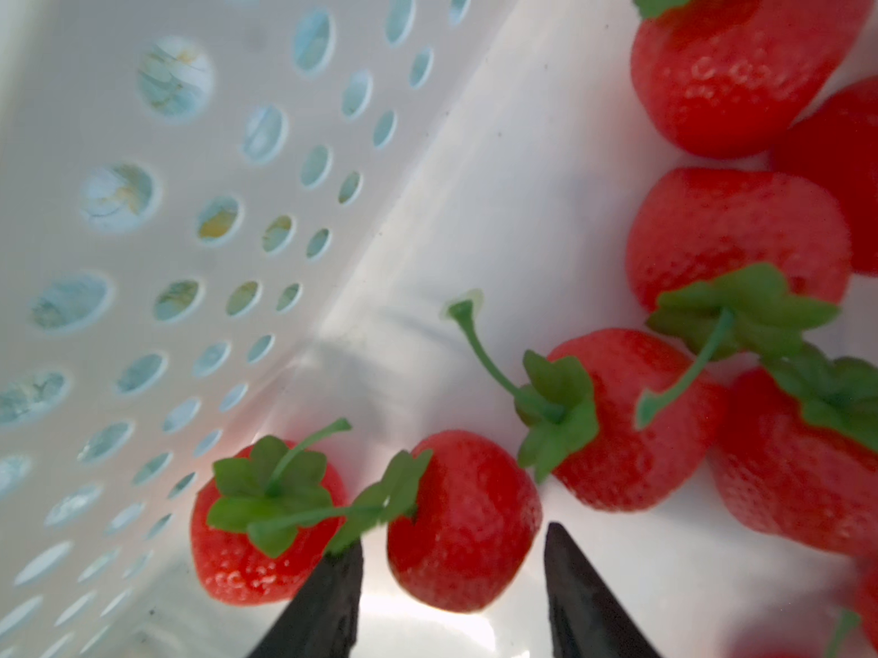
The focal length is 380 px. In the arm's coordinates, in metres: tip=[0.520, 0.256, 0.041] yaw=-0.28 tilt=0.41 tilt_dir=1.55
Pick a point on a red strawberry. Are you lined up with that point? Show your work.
Red strawberry: pixel (731, 64)
Spot straight below the gripper: (444, 544)
Offset right in the image ~ 0.055 m
Offset up in the image ~ 0.100 m
Image right, in the arm's axes = (cos(yaw), sin(yaw)) = (cos(-0.28), sin(-0.28)) = (0.961, -0.276)
Image up, in the arm's axes = (-sin(yaw), cos(yaw)) = (0.276, 0.961)
Move = offset right * image right + offset up * image up = 0.055 * (0.961, -0.276) + 0.100 * (0.276, 0.961) = (0.080, 0.081) m
Target = tip + move = (0.520, 0.256) + (0.080, 0.081) = (0.600, 0.337) m
Length of the move = sqrt(0.080**2 + 0.081**2) = 0.114 m
Lined up (within 0.02 m)? 0.114 >= 0.02, so no
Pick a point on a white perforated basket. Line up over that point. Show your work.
White perforated basket: pixel (164, 160)
Spot straight below the gripper: (444, 544)
Offset right in the image ~ -0.033 m
Offset up in the image ~ 0.074 m
Image right, in the arm's axes = (cos(yaw), sin(yaw)) = (cos(-0.28), sin(-0.28)) = (0.961, -0.276)
Image up, in the arm's axes = (-sin(yaw), cos(yaw)) = (0.276, 0.961)
Move = offset right * image right + offset up * image up = -0.033 * (0.961, -0.276) + 0.074 * (0.276, 0.961) = (-0.011, 0.080) m
Target = tip + move = (0.520, 0.256) + (-0.011, 0.080) = (0.509, 0.336) m
Length of the move = sqrt((-0.011)**2 + 0.080**2) = 0.081 m
Lined up already (within 0.02 m)? 0.081 >= 0.02, so no
